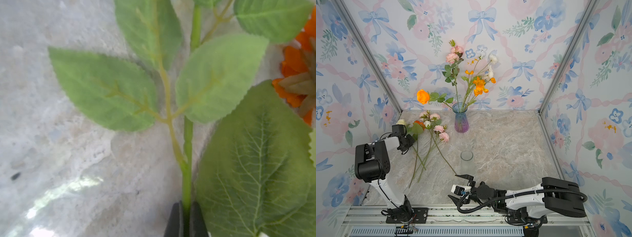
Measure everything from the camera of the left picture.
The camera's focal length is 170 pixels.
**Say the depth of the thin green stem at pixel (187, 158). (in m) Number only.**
0.099

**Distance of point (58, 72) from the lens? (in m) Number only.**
0.090

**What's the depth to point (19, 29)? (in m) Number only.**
0.092

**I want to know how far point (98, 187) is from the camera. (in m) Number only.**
0.096

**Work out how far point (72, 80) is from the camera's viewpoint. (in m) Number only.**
0.087

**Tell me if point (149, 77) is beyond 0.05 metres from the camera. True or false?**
True.

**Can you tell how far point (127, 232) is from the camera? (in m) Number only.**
0.097

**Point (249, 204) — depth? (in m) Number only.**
0.090

